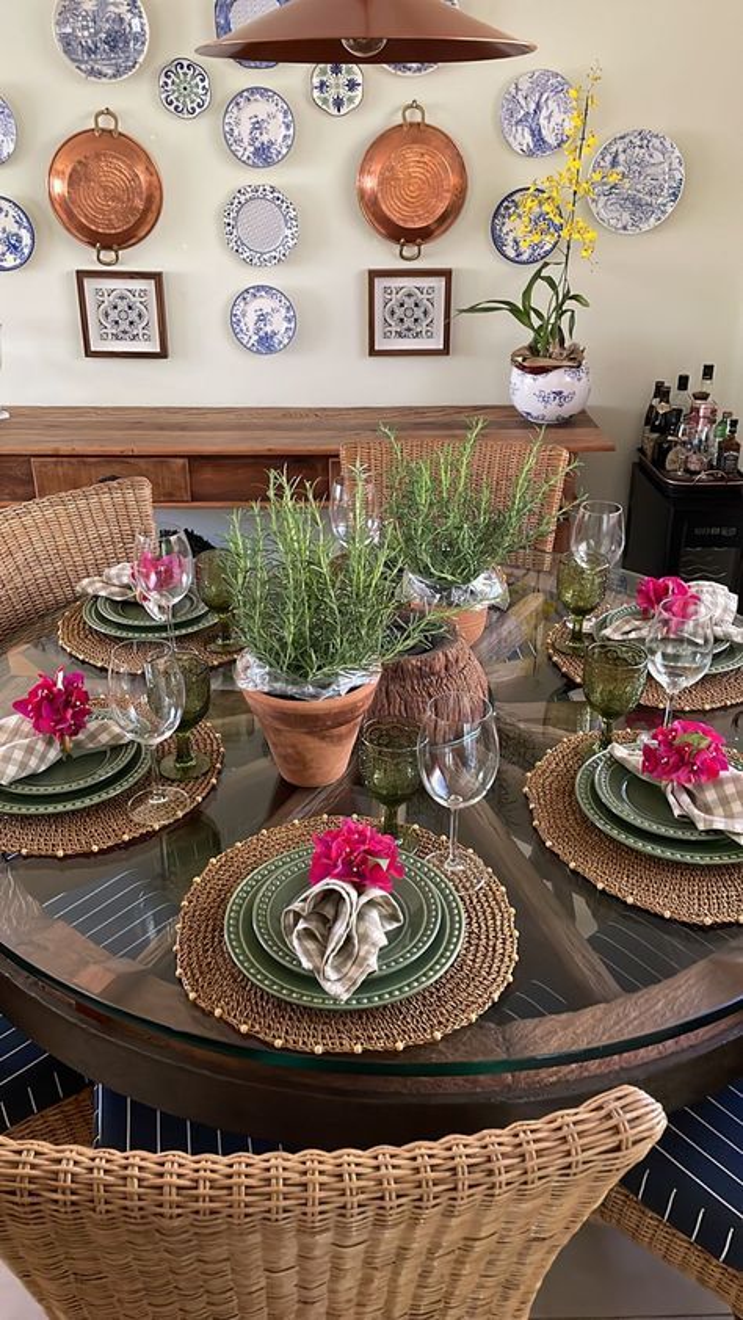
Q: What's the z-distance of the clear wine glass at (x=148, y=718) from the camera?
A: approx. 193 cm
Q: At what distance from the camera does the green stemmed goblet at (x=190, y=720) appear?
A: approx. 202 cm
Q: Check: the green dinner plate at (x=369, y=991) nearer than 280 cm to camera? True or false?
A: true
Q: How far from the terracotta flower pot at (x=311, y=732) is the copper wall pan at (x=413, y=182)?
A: approx. 208 cm
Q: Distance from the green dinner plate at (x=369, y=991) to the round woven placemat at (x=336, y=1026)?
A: approx. 5 cm
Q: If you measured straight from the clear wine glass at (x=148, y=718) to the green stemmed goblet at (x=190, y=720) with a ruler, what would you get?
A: approx. 10 cm
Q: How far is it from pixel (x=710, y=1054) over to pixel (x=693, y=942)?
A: approx. 13 cm
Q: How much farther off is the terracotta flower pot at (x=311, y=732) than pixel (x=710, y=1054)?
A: approx. 28 cm
